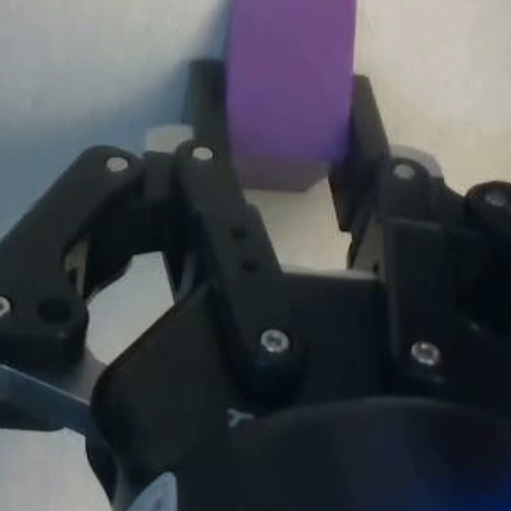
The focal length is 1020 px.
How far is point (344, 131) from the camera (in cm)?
22.9
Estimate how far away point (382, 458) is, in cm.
11.3
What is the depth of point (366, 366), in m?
0.140
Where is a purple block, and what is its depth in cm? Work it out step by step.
Location: (289, 59)
Opposite edges: (227, 81), (352, 86)
Span in pixels = √((352 - 227)² + (86 - 81)²) = 125 px
Actual span ≈ 2.8 cm
Distance from the camera = focal length × actual span / span in pixels = 1020 × 2.8 / 125 = 22.8 cm
